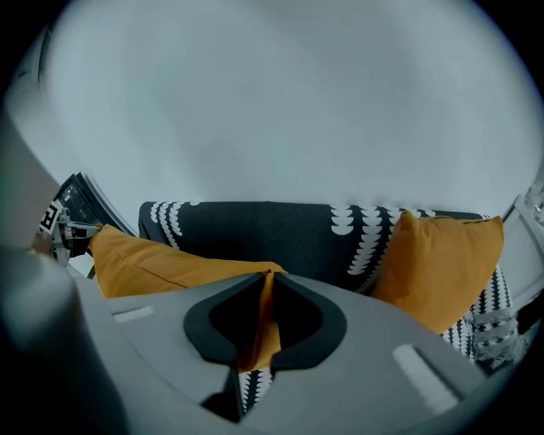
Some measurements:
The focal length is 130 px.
(1) Which is more close to camera, pixel (207, 198) or pixel (364, 177)? Use a full sentence.
Solution: From the camera's viewpoint, the closer of pixel (207, 198) and pixel (364, 177) is pixel (364, 177).
(2) Calculate the distance from pixel (282, 163) to pixel (222, 225). Use a full sentence.
Solution: distance from pixel (282, 163) to pixel (222, 225) is roughly 22.0 cm
(3) Can you tell how far pixel (179, 135) is from the camera? Use a full sentence.
Solution: Pixel (179, 135) lies at roughly 22.4 cm from the camera.
(4) What is the true 3D distance from pixel (352, 169) to pixel (179, 135)? Use a full sentence.
Solution: The actual distance between pixel (352, 169) and pixel (179, 135) is close to 37.3 cm.
